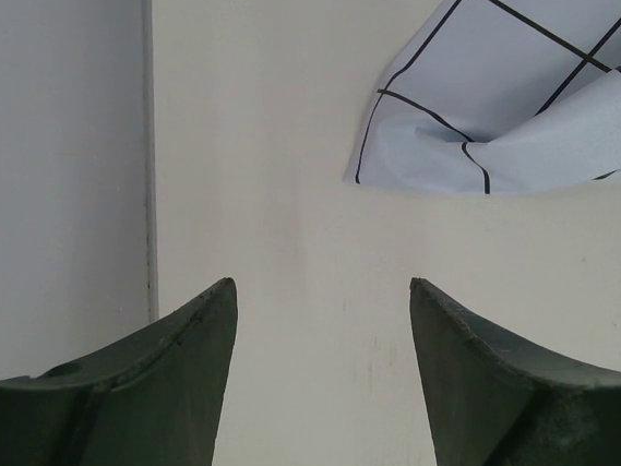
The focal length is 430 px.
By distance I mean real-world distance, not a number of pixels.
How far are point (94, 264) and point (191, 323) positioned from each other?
0.347 m

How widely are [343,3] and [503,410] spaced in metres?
0.296

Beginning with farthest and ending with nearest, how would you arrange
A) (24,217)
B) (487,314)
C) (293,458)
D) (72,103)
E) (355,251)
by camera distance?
(72,103) > (24,217) > (293,458) > (355,251) > (487,314)

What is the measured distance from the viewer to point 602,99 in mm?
196

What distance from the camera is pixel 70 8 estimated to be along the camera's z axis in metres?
0.387

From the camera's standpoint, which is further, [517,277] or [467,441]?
[517,277]

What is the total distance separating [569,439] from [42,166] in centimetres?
41.3

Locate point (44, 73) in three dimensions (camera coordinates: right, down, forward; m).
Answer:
(-0.225, -0.135, 0.367)

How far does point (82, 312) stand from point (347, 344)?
0.831 feet

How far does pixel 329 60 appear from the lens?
0.990ft

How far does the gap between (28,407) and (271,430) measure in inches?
11.98

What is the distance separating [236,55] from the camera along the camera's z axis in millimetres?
342

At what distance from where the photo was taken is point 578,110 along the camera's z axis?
200 mm

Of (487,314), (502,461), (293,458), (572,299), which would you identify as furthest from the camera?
(293,458)

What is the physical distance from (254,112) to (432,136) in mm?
142

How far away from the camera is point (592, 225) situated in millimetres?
222

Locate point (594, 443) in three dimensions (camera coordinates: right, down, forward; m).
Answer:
(0.036, 0.026, 0.051)

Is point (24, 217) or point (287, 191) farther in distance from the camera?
point (24, 217)

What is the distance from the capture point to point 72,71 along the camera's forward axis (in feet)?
1.274

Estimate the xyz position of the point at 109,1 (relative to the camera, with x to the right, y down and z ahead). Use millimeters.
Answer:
(-196, -226, 421)

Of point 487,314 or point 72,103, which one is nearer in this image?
point 487,314

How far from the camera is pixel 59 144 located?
0.377 meters

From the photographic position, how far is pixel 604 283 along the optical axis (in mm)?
219
